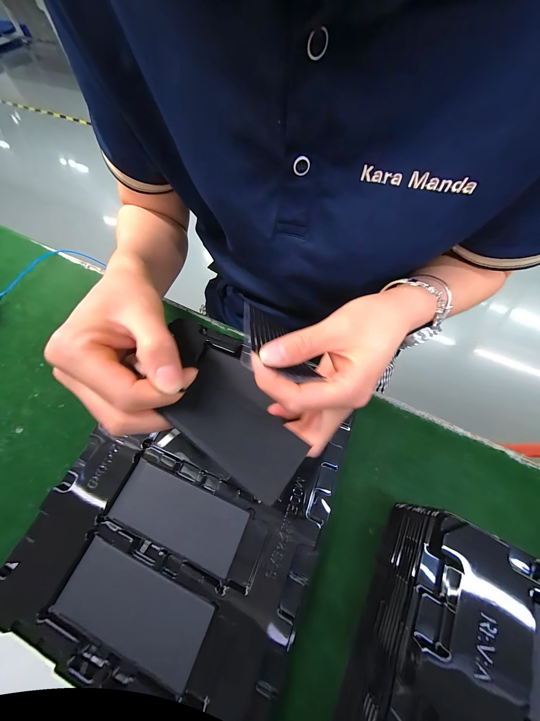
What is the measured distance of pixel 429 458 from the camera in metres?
0.233

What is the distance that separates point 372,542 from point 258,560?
95 millimetres

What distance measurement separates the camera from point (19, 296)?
335 mm

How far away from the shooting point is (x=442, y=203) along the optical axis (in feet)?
0.576

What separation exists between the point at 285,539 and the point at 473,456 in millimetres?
190

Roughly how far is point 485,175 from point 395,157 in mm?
56

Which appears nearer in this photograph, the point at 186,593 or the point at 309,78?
the point at 309,78

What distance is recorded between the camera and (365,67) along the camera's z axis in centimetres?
13.6

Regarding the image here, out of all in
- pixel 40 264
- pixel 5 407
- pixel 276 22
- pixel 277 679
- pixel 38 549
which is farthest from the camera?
pixel 40 264

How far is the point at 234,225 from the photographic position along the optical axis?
23.4 cm

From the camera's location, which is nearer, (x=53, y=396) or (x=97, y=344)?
(x=97, y=344)

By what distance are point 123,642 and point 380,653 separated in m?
0.170

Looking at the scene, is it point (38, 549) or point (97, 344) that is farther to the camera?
point (38, 549)

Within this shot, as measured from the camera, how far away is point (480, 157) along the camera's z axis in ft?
0.495

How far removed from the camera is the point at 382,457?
237mm

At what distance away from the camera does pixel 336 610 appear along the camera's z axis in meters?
0.188

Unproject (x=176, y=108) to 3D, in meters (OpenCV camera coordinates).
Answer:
(-0.065, -0.175, 0.173)

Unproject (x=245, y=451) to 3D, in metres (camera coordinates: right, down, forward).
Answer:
(-0.016, 0.058, 0.159)

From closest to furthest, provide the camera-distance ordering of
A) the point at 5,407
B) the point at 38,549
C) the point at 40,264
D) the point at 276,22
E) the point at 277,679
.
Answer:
the point at 276,22, the point at 277,679, the point at 38,549, the point at 5,407, the point at 40,264

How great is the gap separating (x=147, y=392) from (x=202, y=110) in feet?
0.626

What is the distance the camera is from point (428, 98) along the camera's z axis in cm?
14.0

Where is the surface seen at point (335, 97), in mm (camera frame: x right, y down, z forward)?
(39, -155, 147)

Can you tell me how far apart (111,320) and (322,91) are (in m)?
0.182
